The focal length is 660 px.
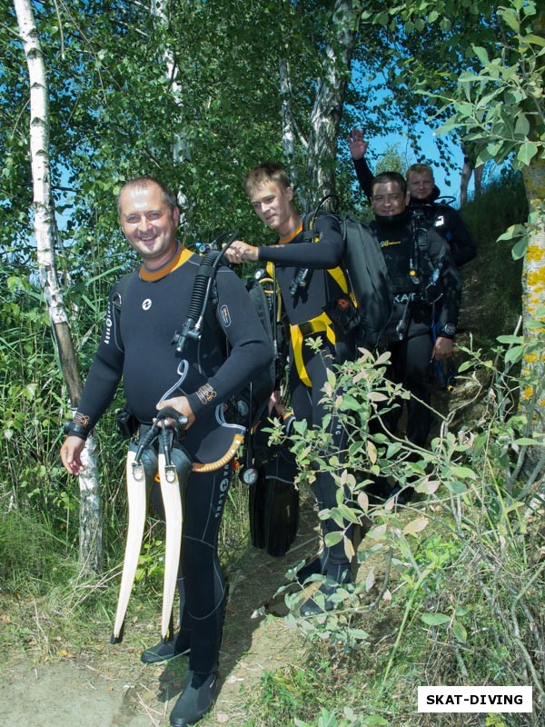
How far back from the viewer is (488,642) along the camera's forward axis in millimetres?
2617

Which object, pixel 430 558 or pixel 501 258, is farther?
pixel 501 258

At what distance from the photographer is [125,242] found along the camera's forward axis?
471 centimetres

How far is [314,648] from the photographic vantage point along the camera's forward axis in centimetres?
335

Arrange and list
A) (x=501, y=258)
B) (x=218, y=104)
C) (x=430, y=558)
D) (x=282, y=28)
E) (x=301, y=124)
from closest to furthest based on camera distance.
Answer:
(x=430, y=558) < (x=218, y=104) < (x=282, y=28) < (x=501, y=258) < (x=301, y=124)

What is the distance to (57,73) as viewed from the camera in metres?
5.38

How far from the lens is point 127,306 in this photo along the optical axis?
316cm

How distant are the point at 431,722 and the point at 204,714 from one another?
44.6 inches

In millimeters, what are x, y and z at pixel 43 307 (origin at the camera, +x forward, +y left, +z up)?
(4480, 1552, 378)

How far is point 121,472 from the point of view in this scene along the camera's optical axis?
4.53 metres

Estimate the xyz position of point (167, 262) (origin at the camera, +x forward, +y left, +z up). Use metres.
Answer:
(3.11, 0.49, 0.48)

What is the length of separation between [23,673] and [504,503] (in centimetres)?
261

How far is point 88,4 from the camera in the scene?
24.3ft

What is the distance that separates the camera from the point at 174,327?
9.87 ft

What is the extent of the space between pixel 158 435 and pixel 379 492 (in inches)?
103

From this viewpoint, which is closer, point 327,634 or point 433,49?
point 327,634

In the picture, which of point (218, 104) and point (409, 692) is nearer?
point (409, 692)

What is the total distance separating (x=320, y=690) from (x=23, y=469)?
2.35 metres

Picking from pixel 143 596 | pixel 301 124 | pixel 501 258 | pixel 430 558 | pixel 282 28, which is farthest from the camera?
pixel 301 124

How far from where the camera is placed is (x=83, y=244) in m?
4.47

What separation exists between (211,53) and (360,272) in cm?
345

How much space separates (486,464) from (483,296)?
596 centimetres

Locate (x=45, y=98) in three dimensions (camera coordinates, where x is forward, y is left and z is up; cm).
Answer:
(390, 134, 156)
